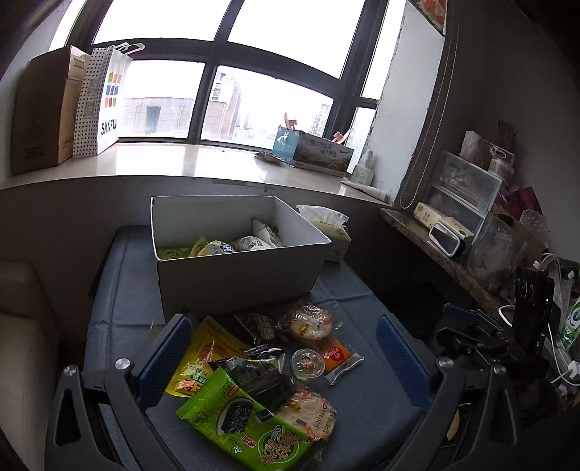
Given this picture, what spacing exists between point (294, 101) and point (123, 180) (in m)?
0.94

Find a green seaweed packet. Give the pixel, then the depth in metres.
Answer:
(247, 424), 0.178 metres

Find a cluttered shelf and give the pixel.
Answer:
(471, 231)

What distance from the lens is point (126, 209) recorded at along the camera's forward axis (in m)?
0.44

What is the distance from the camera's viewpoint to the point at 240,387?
21.5 centimetres

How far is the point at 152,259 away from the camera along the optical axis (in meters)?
0.40

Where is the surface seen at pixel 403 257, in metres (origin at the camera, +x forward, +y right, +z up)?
(1.095, 0.640, -0.035)

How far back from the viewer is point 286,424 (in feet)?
0.59

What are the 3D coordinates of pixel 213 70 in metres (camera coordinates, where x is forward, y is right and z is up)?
(0.716, -0.325, 0.811)

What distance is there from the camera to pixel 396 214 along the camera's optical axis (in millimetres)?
780

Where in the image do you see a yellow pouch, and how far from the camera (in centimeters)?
(207, 351), 25.1 centimeters

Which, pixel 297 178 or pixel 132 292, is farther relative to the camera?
pixel 297 178

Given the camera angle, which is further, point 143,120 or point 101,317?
point 143,120

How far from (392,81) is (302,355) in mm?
1128

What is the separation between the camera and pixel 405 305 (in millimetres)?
1252

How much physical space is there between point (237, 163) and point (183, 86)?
0.54m

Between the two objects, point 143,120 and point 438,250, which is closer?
point 438,250

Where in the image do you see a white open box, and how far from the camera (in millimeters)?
(239, 270), 309 millimeters

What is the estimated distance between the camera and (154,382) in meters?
0.07

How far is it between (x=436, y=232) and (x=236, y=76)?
3.524 feet

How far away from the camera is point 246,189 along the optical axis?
1.831 ft
